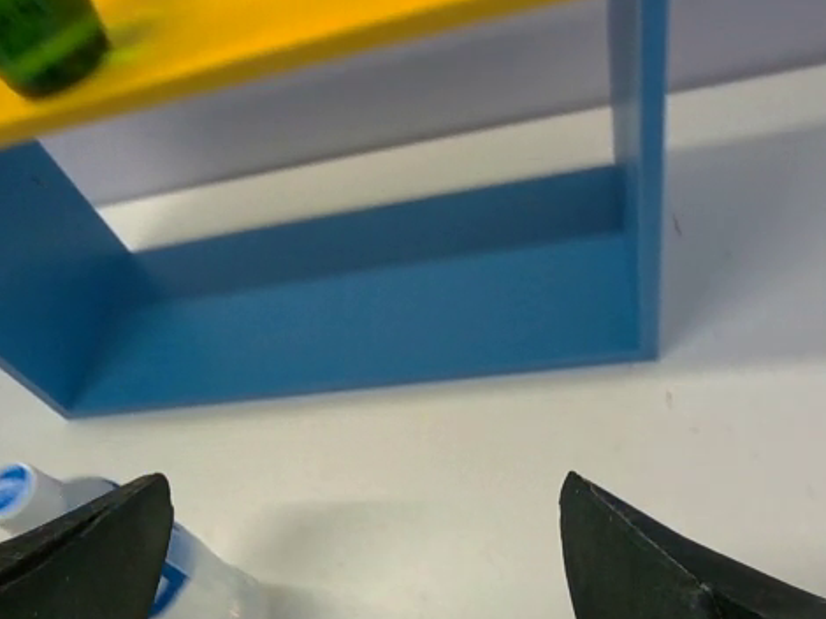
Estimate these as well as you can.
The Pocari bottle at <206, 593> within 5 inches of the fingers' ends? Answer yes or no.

No.

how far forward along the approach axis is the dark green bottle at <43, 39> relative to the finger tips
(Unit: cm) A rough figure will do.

28 centimetres.

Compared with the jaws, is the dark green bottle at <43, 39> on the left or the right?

Left.

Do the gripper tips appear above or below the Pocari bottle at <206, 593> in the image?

Above.

